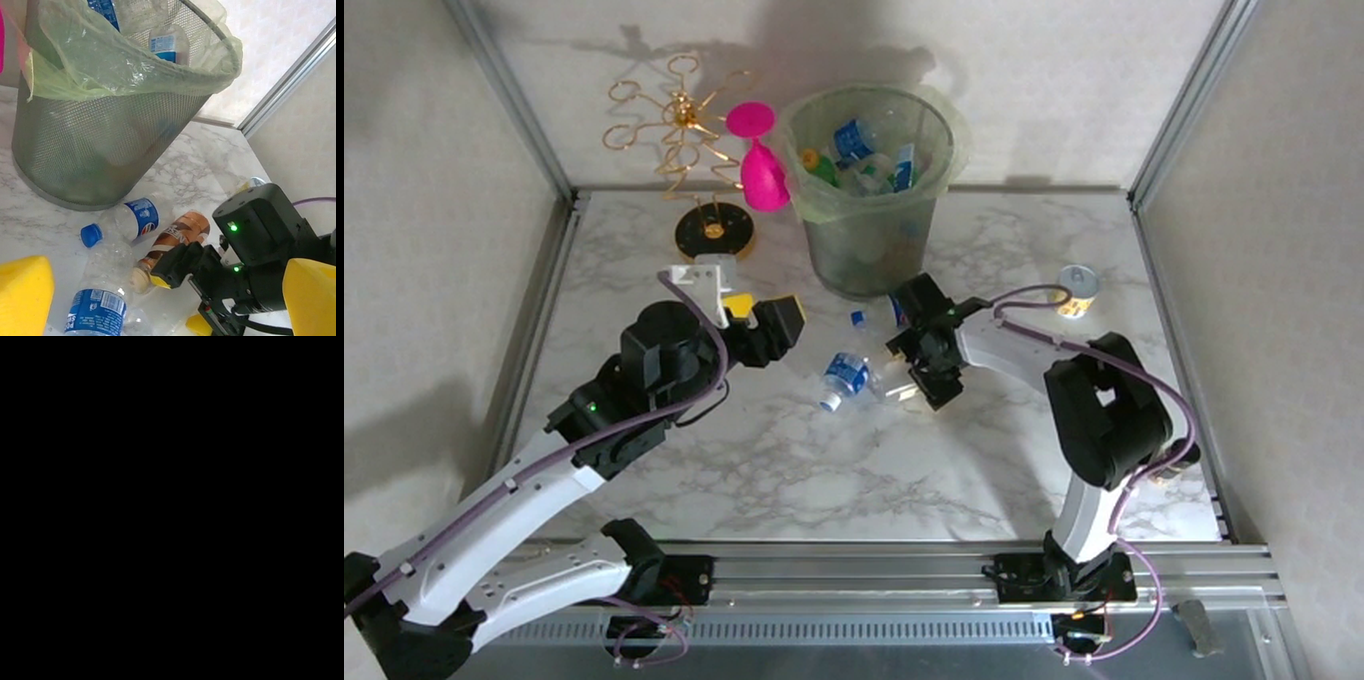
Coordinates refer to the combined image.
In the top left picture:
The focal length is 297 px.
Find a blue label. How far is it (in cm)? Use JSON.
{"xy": [95, 312], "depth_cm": 32.1}
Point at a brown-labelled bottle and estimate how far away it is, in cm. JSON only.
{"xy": [178, 237], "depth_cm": 45.3}
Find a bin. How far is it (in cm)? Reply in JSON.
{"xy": [99, 144], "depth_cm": 35.1}
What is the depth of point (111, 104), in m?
0.304
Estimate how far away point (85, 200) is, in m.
0.442
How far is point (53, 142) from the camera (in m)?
0.365
